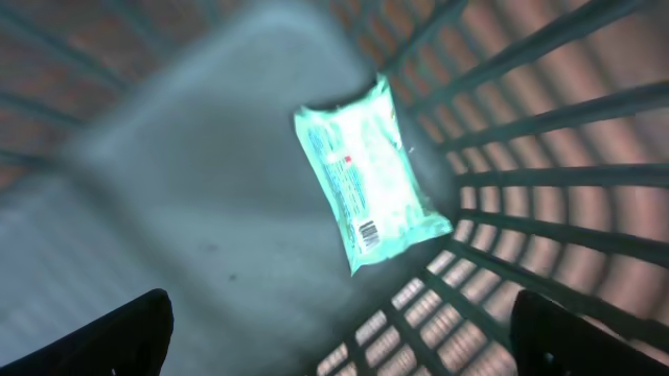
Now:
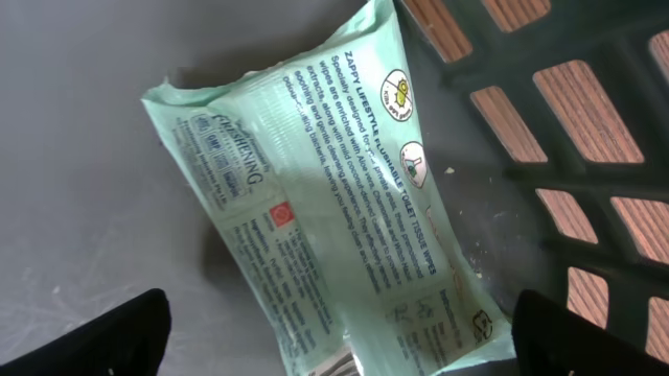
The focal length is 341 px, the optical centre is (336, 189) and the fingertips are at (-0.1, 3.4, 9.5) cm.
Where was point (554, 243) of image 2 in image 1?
[455, 178]
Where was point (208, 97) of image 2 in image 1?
[323, 113]
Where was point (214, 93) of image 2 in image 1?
[325, 112]
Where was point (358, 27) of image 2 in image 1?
[376, 93]
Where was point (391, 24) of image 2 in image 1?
[388, 93]
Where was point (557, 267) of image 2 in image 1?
[457, 190]
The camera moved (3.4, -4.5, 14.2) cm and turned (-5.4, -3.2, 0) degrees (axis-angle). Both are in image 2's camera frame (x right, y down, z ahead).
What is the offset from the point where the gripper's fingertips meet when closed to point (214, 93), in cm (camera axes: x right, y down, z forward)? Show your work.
In image 1: (325, 112)
Lens distortion: small
Corrected for the turn = (325, 112) rotated by (5.4, 3.2, 0) degrees = (344, 77)
Parallax in x = 344 - 214 = 130 px
Pixels from centre = 344 - 336 = 8 px
Depth = (focal length * move right - pixels from centre * move ahead) / parallax = (341 * 3.4 - 8 * 14.2) / 130 = (1159.4 - 113.6) / 130 = 1045.8 / 130 = 8.0 cm
Right of the camera = (x - centre x) * depth / focal length = (214 - 336) * 8.0 / 341 = -2.9 cm
Down from the camera = (y - centre y) * depth / focal length = (93 - 189) * 8.0 / 341 = -2.3 cm
From the fingertips = (right, down, depth) - fingertips = (-2.9, -2.3, 8.0) - (-0.1, 3.4, 9.5) = (-2.8, -5.7, -1.5) cm
Between the fingers? no
